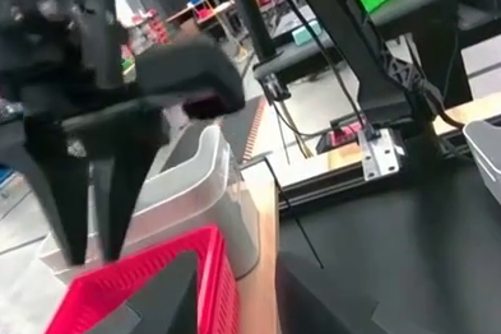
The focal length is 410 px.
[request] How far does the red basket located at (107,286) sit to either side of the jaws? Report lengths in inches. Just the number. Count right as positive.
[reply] -3.9
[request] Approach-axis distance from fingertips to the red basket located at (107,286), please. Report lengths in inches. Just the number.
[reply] 9.5
